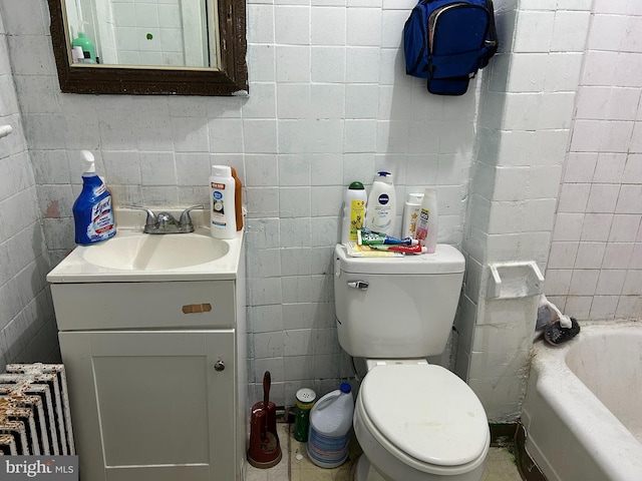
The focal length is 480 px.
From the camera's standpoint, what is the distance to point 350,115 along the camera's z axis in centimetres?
157

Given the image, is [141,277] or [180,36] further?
[180,36]

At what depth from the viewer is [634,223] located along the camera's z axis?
5.83ft

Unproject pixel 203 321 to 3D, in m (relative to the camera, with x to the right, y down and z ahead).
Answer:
(-0.32, 0.22, 1.29)

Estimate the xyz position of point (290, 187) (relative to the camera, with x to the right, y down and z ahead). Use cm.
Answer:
(-10, -18, 162)

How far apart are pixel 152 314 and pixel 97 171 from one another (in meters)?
0.57

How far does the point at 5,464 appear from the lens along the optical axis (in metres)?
1.02

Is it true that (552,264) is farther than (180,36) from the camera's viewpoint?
Yes

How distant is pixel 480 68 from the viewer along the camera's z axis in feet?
4.85

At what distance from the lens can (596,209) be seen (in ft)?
5.75

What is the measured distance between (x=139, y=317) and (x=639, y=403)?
184cm

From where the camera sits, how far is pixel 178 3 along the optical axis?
1.43m

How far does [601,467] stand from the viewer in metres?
1.32

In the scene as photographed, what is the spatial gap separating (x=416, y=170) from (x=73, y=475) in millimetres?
1354

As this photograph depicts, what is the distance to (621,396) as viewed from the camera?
1.85 meters

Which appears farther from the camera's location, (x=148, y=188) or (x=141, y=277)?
(x=148, y=188)

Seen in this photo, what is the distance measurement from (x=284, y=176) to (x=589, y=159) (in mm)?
1068

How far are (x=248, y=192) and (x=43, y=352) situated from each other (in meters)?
0.84

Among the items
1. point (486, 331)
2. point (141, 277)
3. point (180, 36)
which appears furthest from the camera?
point (486, 331)

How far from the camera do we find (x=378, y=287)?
1.58m

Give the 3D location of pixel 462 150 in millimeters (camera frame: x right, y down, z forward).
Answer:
(486, -307, 1647)

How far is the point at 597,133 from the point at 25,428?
1892 mm

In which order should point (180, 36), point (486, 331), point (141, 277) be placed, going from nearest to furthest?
point (141, 277), point (180, 36), point (486, 331)
